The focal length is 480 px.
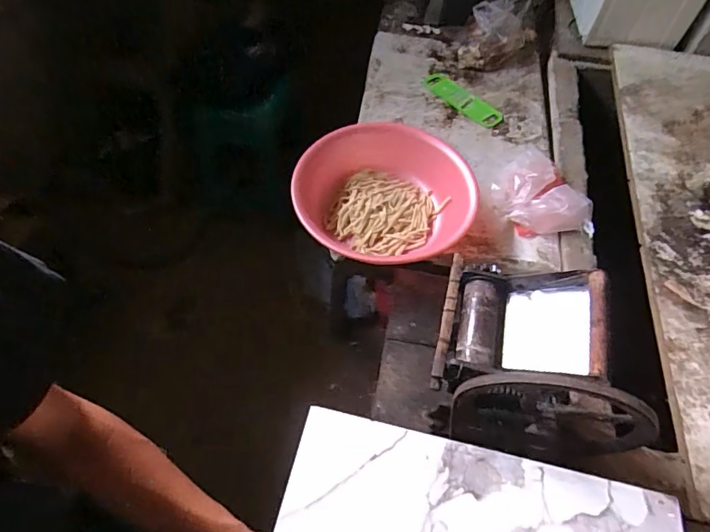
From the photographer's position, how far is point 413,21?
1781 mm

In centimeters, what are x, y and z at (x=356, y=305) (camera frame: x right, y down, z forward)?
(0.5, 13.7, 167.8)

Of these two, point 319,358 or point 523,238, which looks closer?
point 523,238

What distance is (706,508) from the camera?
83.6 cm

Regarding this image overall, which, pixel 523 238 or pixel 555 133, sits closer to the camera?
pixel 523 238

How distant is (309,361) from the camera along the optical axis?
166.4 cm

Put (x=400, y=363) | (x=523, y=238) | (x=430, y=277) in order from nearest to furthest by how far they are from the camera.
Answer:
(x=400, y=363) < (x=430, y=277) < (x=523, y=238)

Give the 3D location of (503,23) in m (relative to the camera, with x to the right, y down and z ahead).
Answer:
(0.496, -0.810, 1.610)

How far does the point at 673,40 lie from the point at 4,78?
2052 millimetres

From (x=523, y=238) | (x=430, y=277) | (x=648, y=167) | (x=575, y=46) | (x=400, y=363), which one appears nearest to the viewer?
(x=400, y=363)

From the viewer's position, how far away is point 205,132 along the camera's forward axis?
1499 mm

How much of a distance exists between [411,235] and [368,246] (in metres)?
0.105

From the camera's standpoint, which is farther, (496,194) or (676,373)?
(496,194)

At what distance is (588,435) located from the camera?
73.6cm

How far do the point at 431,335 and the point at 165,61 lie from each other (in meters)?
1.025

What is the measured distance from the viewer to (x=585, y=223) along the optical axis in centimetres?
117.8

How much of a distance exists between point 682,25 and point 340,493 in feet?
5.827

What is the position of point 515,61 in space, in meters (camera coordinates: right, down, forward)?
(0.543, -0.693, 1.631)

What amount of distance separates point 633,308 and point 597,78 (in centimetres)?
88.8

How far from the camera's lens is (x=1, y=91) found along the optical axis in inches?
52.12

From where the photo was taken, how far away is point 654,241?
45.54 inches

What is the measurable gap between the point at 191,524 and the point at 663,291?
1.069 meters

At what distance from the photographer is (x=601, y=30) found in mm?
1581
